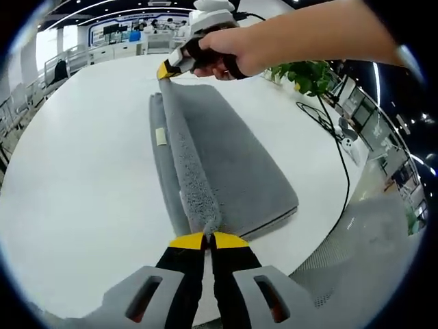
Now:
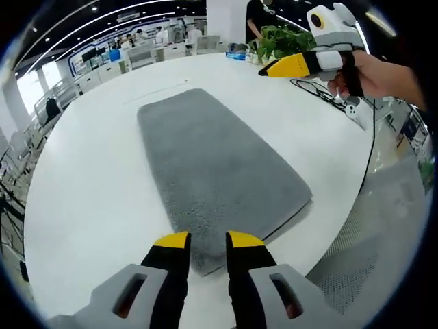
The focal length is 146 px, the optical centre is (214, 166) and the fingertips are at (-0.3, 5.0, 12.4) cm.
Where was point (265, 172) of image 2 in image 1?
[260, 173]
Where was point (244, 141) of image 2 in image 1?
[245, 142]
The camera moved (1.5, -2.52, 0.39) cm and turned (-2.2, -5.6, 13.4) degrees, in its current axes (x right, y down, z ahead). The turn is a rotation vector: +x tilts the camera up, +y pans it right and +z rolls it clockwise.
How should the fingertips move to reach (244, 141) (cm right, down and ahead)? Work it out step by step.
Same point in image 1: (245, 142)
Lens distortion: small
Corrected for the turn = (245, 142) rotated by (2.2, 5.6, -13.4) degrees = (253, 127)
Shift in y = 127 - 141 = -14 px
Pixels from centre = 127 - 166 = -39 px
Depth = (focal length * move down - pixels from centre * move ahead) / shift = (146 * (-2.52) - (-39) * 0.39) / (-14) = (-367.92 - (-15.21)) / (-14) = -352.71 / (-14) = 25.2 cm
Right of the camera: about 5.4 cm
Down from the camera: about -4.5 cm
From the fingertips = (right, down, depth) - fingertips = (5.4, -4.5, 25.2) - (-0.3, 5.0, 12.4) = (5.7, -9.5, 12.8) cm
Between the fingers? no
